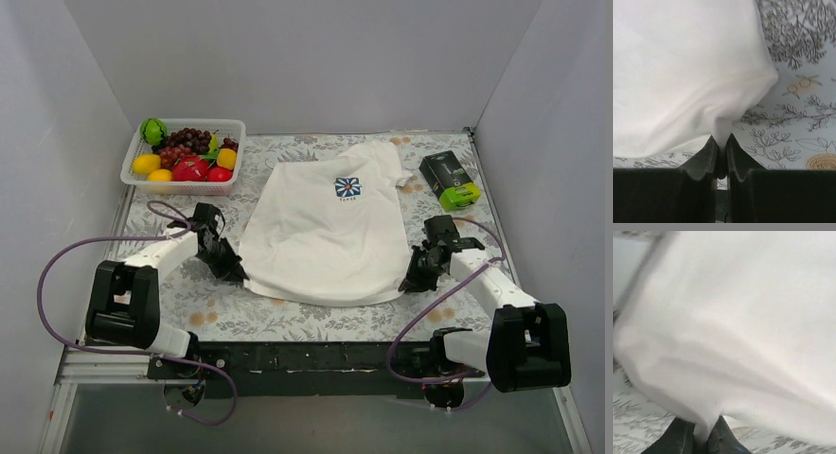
Operator: Which is nearest the camera out of the surface at (661, 389) and the surface at (774, 410)?
[A] the surface at (661, 389) [B] the surface at (774, 410)
Robot: A
Operator: Looking at this photo, is the surface at (770, 363) farther from the camera than the surface at (621, 358)?
[A] Yes [B] No
Robot: A
Operator: I'm trying to tell which is farther from the camera, the surface at (676, 389) or the surface at (794, 355).
[A] the surface at (794, 355) [B] the surface at (676, 389)
Robot: A
Operator: Estimate the distance that separates the surface at (770, 363) and the surface at (622, 433).
[A] 40 mm [B] 27 mm [C] 58 mm [D] 83 mm
Robot: D
Operator: Compute the depth of the surface at (622, 433) in camera coordinates.
[A] 25 mm [B] 48 mm [C] 95 mm [D] 185 mm
Robot: D
